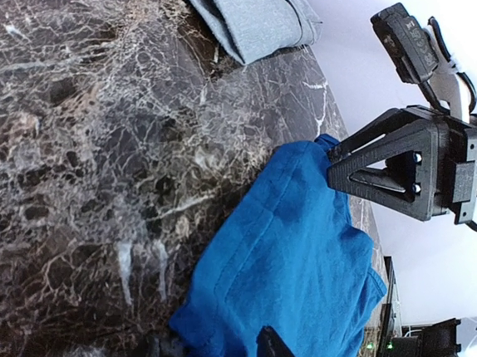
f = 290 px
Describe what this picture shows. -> A black robot gripper is at one end of a blue cloth lying on a dark brown marbled surface with pale veins, with a folded grey cloth nearby and another gripper partly visible at the bottom edge.
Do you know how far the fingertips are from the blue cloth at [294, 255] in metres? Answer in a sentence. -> From the end effector fingertips to the blue cloth at [294, 255] it is 0.066 m.
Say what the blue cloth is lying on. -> A dark marbled surface
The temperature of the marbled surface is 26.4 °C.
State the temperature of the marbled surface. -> 26.4 °C
